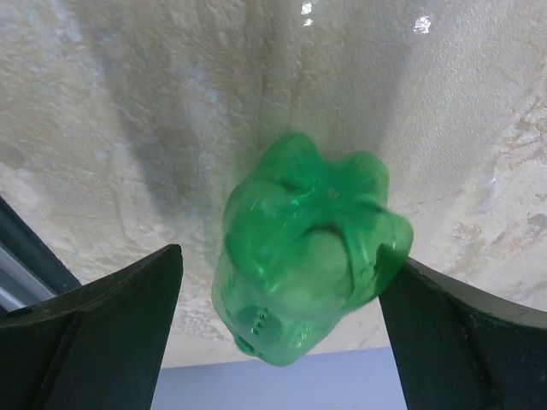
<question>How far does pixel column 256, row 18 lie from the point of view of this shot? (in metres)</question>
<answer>0.098 metres</answer>
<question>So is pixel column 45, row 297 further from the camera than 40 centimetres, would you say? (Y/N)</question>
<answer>N</answer>
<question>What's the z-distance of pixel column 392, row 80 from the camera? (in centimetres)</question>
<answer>11.8 centimetres</answer>
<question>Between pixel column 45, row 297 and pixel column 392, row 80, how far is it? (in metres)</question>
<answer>0.239 metres</answer>
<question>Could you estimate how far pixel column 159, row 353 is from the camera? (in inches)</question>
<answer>4.8 inches</answer>
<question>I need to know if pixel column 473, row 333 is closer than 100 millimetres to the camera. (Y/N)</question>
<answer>Y</answer>
